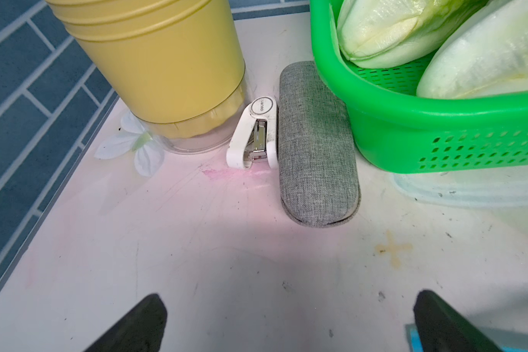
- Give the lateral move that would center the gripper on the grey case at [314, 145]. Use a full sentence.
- Seen from the wrist camera, the grey case at [314, 145] is offset from the fingertips by 0.7 inches to the right.
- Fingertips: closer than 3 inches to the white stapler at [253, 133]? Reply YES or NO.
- NO
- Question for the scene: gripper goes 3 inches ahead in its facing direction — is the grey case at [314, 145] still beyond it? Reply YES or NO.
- YES
